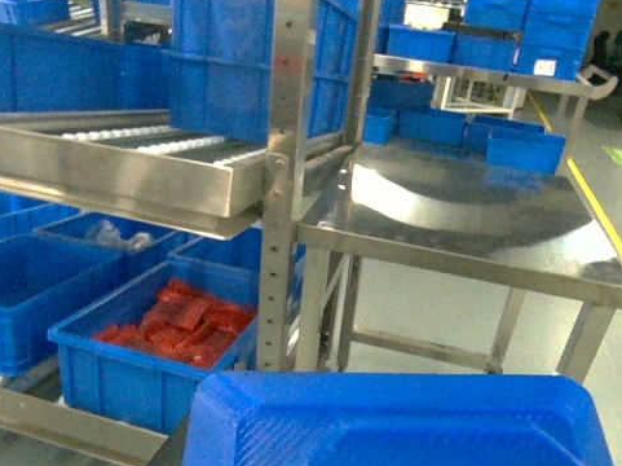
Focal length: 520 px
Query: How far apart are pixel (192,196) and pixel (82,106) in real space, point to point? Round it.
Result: ~0.60 m
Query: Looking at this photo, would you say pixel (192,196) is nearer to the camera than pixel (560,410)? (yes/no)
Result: no
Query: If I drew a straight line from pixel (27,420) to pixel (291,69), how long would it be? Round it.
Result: ~0.87 m
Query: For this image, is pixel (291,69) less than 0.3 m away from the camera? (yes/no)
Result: no
